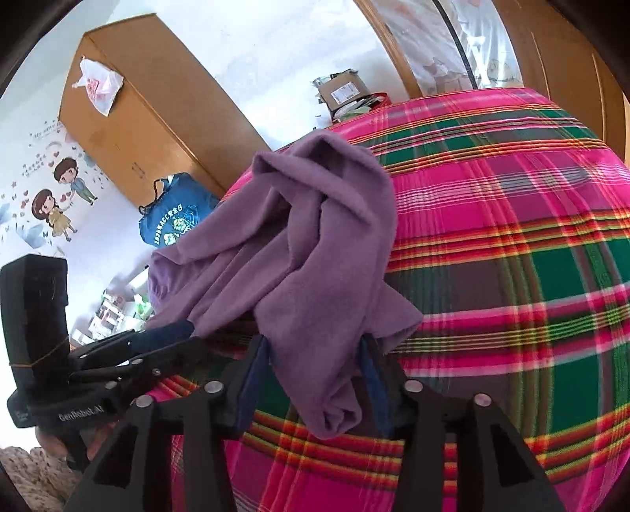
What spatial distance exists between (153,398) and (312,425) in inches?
3.31

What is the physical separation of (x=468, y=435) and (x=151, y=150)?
145.5cm

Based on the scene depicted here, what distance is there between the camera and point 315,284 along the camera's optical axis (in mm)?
120

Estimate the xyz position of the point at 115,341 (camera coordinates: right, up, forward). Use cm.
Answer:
(-16.6, -5.5, 14.8)

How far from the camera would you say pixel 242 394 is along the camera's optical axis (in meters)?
0.08

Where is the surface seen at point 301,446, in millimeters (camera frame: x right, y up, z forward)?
(-7, -111, 129)

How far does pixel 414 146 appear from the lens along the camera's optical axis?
26.5 cm

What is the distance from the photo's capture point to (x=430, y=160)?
0.23m

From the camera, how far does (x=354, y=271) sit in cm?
11.9

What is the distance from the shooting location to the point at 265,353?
4.27 inches

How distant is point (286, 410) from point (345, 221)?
13.2 centimetres

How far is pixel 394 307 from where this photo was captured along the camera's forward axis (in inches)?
5.27

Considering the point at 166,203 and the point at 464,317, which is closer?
the point at 464,317

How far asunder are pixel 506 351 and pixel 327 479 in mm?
128

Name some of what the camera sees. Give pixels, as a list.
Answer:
- purple garment [315, 245]

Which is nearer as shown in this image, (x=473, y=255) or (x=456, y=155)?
(x=473, y=255)

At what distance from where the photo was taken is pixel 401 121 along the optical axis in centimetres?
33.6

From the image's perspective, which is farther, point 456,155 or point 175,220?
point 175,220
